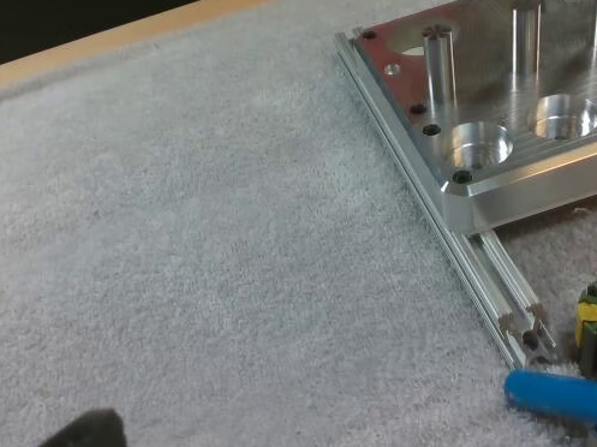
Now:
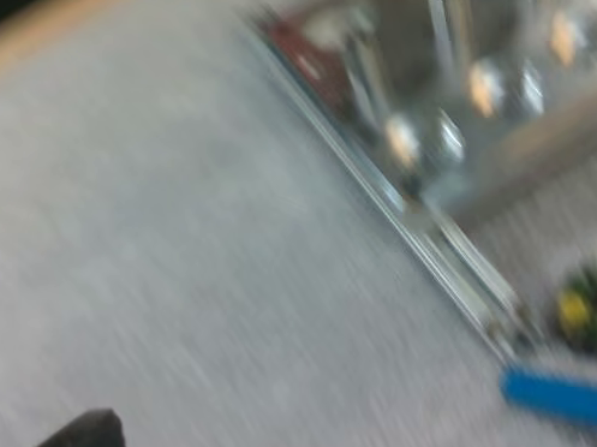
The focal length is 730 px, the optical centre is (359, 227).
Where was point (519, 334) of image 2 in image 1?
[530, 333]
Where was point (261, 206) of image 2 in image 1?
[316, 196]
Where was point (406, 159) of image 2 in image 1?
[460, 160]
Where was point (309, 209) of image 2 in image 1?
[359, 207]
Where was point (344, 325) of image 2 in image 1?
[365, 302]
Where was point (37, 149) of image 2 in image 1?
[135, 121]
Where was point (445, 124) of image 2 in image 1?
[501, 141]
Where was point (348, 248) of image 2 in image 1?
[387, 242]
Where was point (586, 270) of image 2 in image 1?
out of view
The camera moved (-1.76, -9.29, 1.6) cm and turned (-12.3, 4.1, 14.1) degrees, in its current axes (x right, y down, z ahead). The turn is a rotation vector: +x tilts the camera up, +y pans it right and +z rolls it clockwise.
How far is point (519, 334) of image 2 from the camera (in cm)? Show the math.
In image 1: (530, 333)
Lens distortion: small
With the camera's turn undone = (530, 333) rotated by (12.3, -4.1, -14.1) degrees = (477, 139)
Disparity in y = 139 - 334 = -195 px
Pixels from centre = 139 - 227 = -88 px
Depth = (focal length * move down - pixels from centre * move ahead) / disparity = (730 * (-9.29) - (-88) * 1.6) / (-195) = (-6781.7 - (-140.8)) / (-195) = -6640.9 / (-195) = 34.1 cm
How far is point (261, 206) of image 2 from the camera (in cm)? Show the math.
In image 1: (316, 196)
Lens distortion: small
With the camera's turn undone = (316, 196) rotated by (12.3, -4.1, -14.1) degrees = (235, 54)
Disparity in y = 54 - 206 = -152 px
Pixels from centre = 54 - 227 = -173 px
Depth = (focal length * move down - pixels from centre * move ahead) / disparity = (730 * (-9.29) - (-173) * 1.6) / (-152) = (-6781.7 - (-276.8)) / (-152) = -6504.9 / (-152) = 42.8 cm
